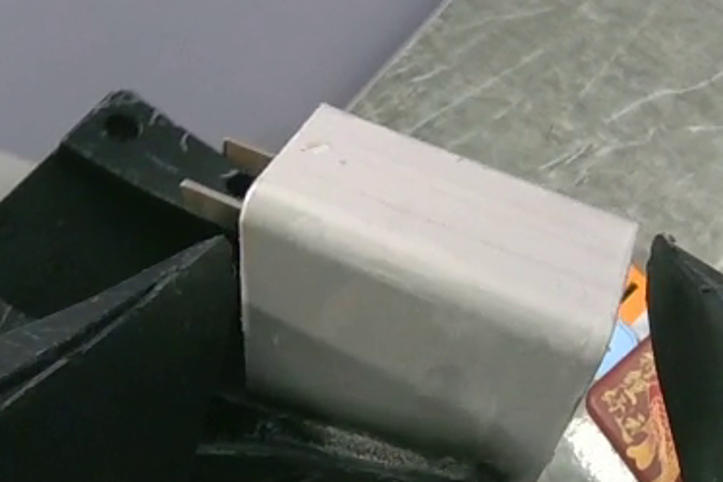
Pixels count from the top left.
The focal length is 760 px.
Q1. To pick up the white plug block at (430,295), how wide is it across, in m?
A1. 0.054 m or so.

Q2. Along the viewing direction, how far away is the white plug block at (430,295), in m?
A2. Maybe 0.103 m.

